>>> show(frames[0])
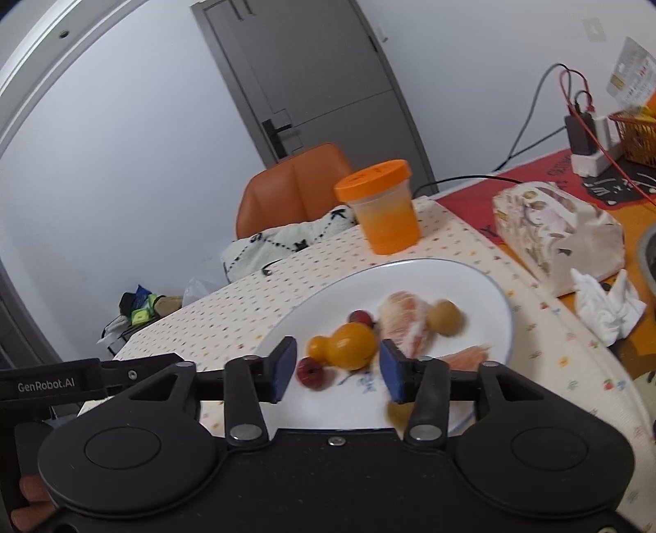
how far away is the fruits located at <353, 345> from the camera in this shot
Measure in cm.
22.2
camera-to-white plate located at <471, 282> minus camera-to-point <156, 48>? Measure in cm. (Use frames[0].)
-99.8
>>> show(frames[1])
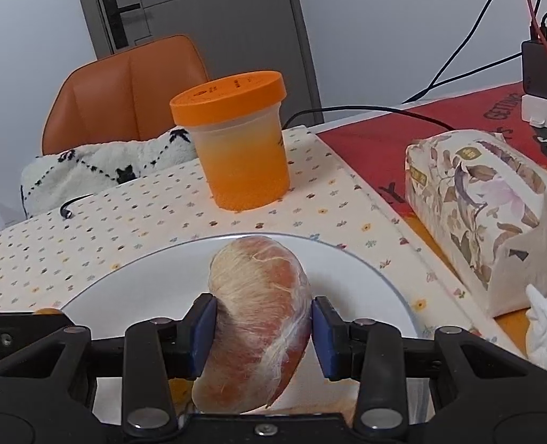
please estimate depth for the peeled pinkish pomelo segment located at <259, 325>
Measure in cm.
12.6
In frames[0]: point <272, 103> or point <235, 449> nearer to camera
point <235, 449>
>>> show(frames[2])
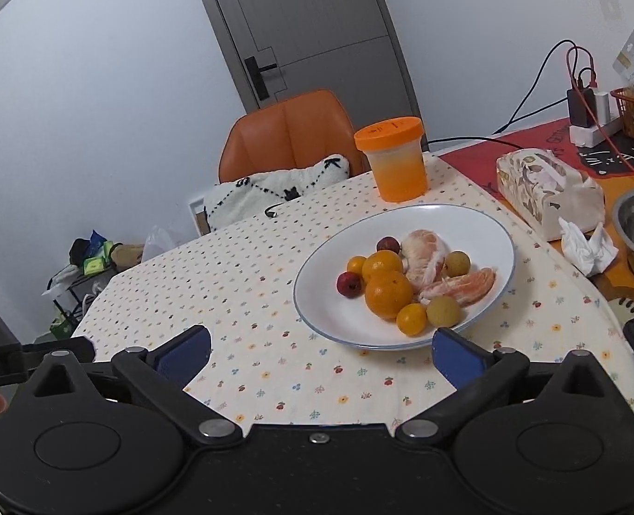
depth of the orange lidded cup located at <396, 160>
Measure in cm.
45.6
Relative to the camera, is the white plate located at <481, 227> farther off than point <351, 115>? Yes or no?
no
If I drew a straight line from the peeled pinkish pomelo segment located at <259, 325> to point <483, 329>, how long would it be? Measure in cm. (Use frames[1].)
12.3
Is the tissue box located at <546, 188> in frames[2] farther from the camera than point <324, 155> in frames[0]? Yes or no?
no
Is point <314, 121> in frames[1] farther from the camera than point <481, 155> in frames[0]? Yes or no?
yes
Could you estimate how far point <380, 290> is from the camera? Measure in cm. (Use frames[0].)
28.8
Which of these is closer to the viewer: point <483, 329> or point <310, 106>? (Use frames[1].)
point <483, 329>
